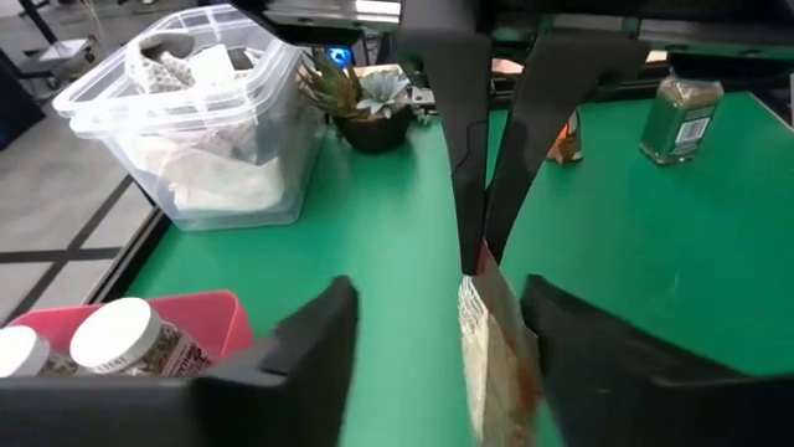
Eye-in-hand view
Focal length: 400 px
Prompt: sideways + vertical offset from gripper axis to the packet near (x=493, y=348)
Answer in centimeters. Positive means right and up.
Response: 1.5, -1.3

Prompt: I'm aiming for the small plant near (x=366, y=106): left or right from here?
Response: left

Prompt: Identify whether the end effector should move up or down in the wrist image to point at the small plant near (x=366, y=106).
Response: up

